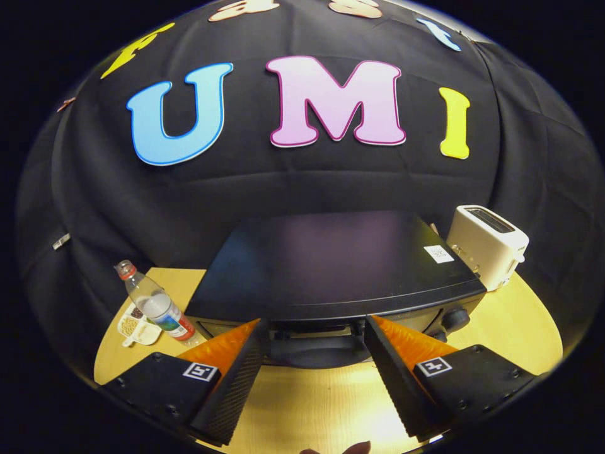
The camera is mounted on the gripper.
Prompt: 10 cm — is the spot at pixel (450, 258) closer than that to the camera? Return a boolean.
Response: false

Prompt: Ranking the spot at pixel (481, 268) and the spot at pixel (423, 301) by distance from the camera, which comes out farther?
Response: The farther one is the spot at pixel (481, 268).

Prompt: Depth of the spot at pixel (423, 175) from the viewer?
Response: Around 50.2 cm.

